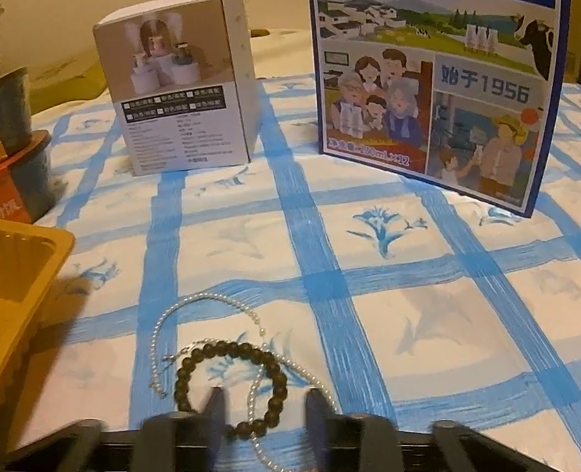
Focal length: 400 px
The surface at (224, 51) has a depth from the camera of 35.1 cm.
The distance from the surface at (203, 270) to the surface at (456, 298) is 17.8 cm.
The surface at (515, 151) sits 30.0 cm from the camera.
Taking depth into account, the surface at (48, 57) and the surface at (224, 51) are 99.5 cm apart.
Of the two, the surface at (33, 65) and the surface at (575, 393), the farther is the surface at (33, 65).
